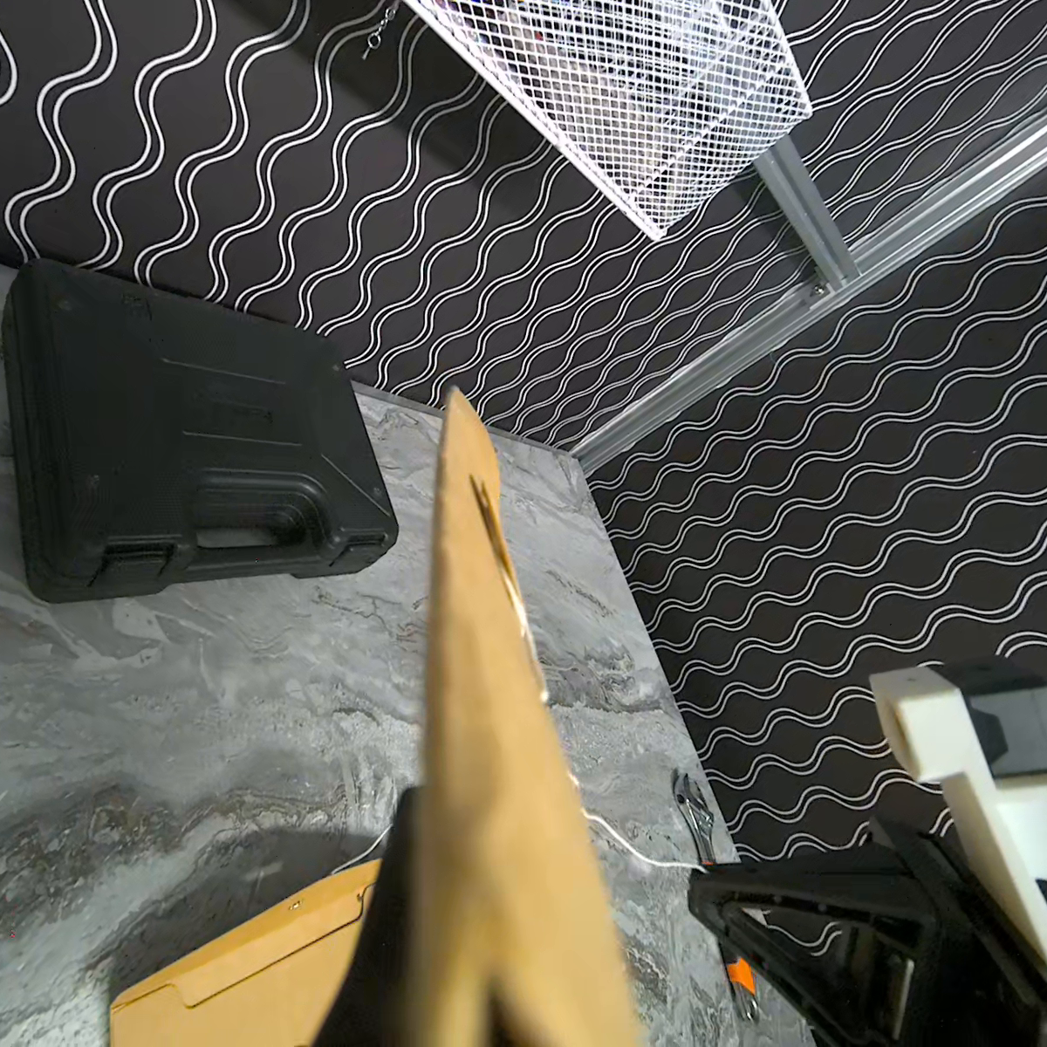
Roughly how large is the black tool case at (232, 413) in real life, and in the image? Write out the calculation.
True size ≈ 22.3 cm
Opposite edges: (13, 435), (355, 401)
Apparent size = √((355 - 13)² + (435 - 401)²) = 344 px
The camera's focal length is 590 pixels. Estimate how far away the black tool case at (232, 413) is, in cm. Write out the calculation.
Depth = focal length × true size / apparent size = 590 × 22.3 / 344 = 38.2 cm
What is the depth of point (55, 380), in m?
0.315
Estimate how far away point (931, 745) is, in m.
0.210
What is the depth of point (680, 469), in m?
0.843
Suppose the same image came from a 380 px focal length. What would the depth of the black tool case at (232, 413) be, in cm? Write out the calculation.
Depth = focal length × true size / apparent size = 380 × 22.3 / 344 = 24.6 cm
